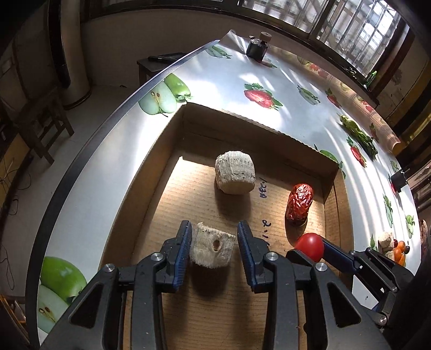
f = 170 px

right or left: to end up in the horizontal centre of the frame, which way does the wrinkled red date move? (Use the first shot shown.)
left
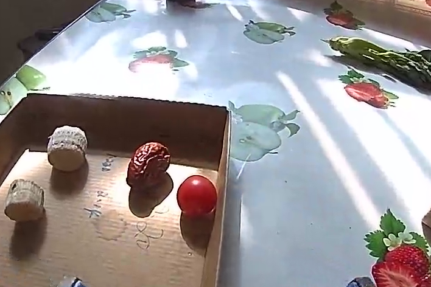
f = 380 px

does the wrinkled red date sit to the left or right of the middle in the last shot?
left
